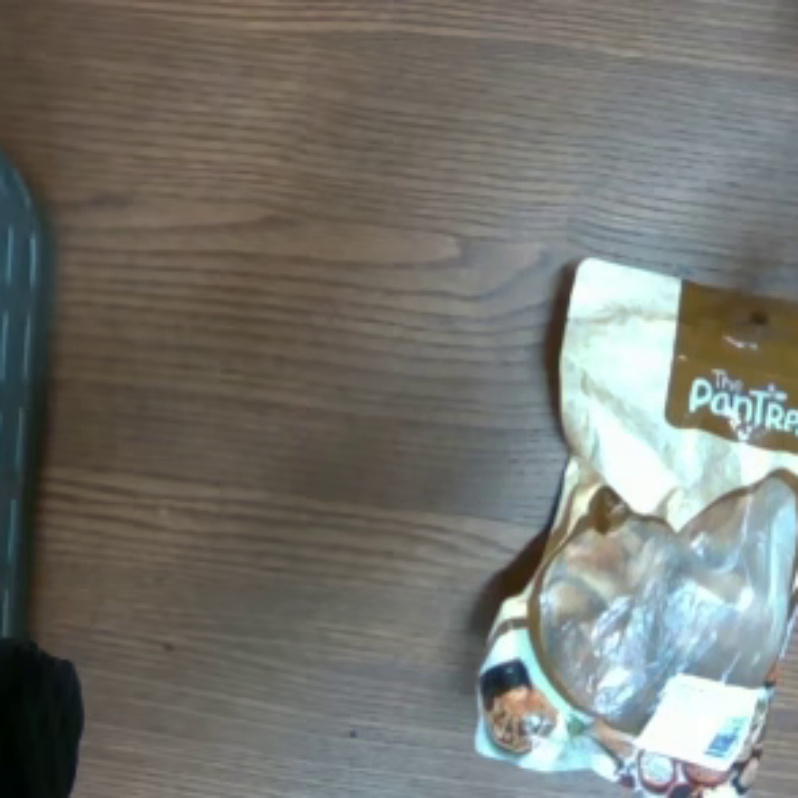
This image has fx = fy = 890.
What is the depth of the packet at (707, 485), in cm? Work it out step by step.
Actual span ~ 21.4 cm
Edge pixels: (635, 790), (753, 297)
Apparent span = sqrt((753 - 635)**2 + (790 - 297)**2) = 507 px
Distance from the camera = focal length * actual span / apparent span = 890 * 21.4 / 507 = 37.6 cm
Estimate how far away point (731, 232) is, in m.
0.395
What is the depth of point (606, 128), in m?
0.393
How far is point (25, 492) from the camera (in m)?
0.379
